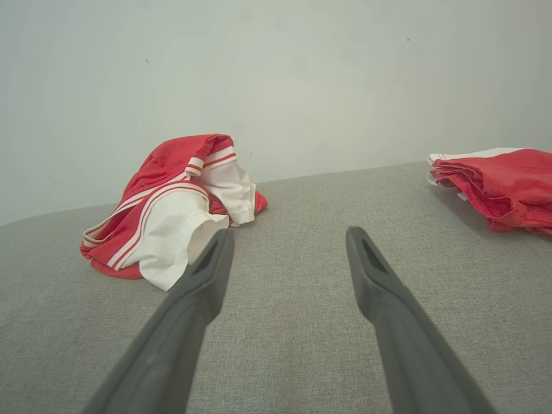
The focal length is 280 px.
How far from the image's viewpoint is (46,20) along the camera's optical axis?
63.0 cm

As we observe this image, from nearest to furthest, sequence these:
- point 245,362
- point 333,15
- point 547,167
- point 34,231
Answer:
point 245,362, point 547,167, point 34,231, point 333,15

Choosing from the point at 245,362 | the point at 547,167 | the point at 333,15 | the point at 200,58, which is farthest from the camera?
the point at 200,58

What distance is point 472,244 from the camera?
0.245m

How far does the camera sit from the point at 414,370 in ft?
0.181

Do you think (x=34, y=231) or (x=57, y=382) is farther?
(x=34, y=231)

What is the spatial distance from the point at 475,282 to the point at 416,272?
0.046 meters

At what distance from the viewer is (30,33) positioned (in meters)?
0.647

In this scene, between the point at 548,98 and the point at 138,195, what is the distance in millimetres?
810

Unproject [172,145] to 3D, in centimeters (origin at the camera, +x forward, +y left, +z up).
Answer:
(35.2, 12.4, 7.3)

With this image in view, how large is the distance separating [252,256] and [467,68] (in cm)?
60.6

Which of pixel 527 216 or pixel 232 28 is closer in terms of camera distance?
pixel 527 216

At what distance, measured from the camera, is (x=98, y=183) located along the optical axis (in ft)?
2.582

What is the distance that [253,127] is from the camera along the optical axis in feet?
2.209

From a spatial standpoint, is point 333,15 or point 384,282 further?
point 333,15

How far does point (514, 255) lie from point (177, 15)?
27.42 inches

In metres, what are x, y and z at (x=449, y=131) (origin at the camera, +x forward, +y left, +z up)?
(0.615, -0.396, 0.174)

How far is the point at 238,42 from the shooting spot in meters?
0.602

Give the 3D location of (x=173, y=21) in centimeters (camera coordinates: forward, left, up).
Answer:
(60.1, 20.5, 37.4)

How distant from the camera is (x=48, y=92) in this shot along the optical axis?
698 mm

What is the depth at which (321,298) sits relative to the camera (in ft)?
0.743

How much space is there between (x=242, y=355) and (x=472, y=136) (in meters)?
0.686

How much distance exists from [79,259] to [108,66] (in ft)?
1.644
